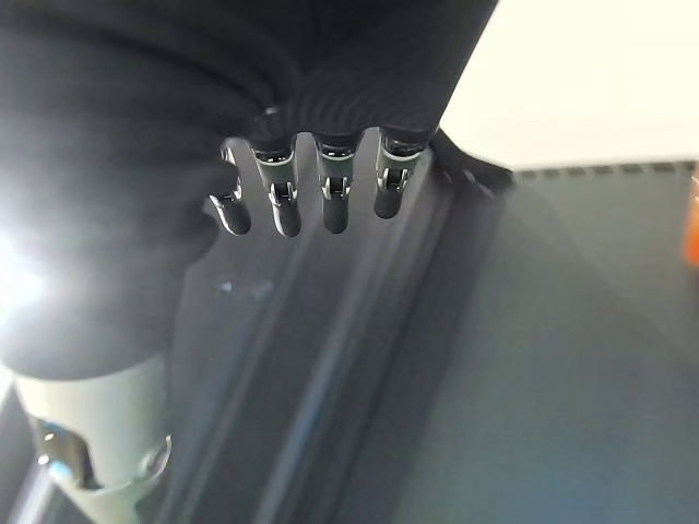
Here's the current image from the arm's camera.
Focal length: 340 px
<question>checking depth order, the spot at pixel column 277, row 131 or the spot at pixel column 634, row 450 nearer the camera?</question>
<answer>spot at pixel column 277, row 131</answer>
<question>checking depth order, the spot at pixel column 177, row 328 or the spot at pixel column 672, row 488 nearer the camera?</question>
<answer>spot at pixel column 672, row 488</answer>
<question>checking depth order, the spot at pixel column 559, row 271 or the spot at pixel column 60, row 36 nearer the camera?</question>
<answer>spot at pixel column 60, row 36</answer>
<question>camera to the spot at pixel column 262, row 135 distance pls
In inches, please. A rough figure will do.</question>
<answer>3</answer>
